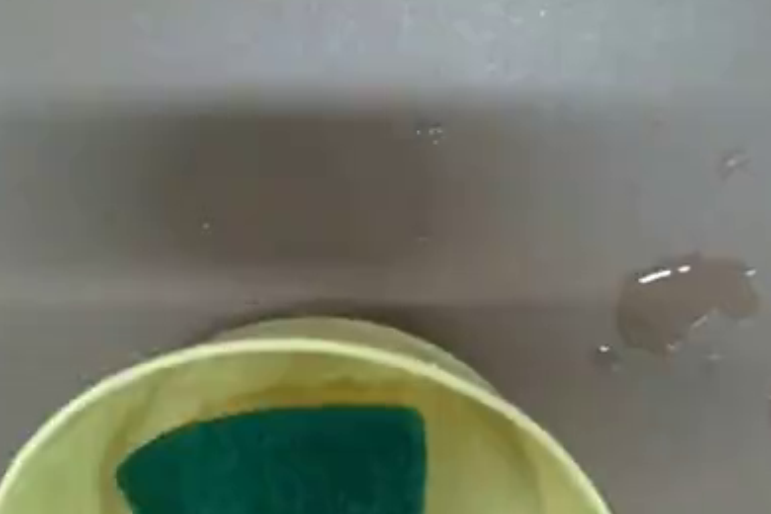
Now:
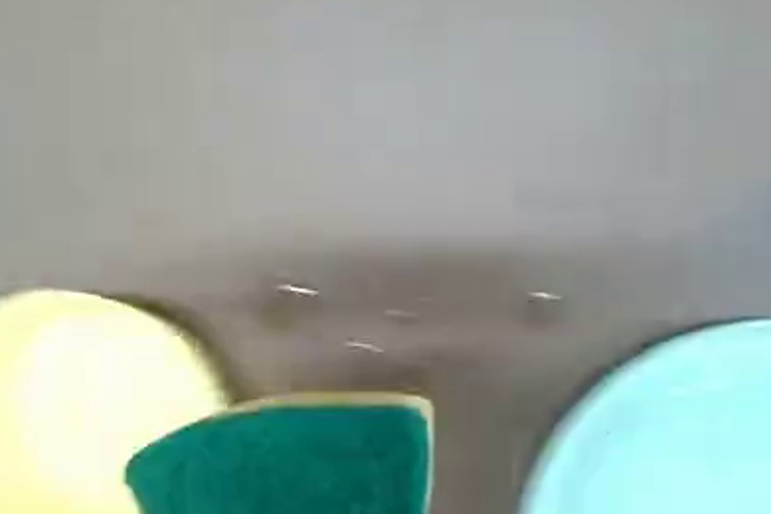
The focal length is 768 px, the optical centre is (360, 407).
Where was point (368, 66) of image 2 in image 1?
out of view
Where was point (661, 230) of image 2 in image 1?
out of view
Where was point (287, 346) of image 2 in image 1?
[672, 385]
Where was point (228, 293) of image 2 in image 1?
[568, 285]
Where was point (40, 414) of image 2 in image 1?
out of view
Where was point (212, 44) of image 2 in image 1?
out of view
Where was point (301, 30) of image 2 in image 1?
out of view
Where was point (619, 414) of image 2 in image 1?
out of view
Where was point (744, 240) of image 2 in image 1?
out of view
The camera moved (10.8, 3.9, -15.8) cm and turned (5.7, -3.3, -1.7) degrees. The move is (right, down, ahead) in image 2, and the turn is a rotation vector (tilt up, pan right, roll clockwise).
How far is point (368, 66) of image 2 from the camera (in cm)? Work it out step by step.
Match in image 1: out of view, so can't triangulate
Depth ≈ 28.7 cm
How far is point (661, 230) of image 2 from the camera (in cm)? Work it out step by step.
Match in image 1: out of view, so can't triangulate
Depth ≈ 29.2 cm
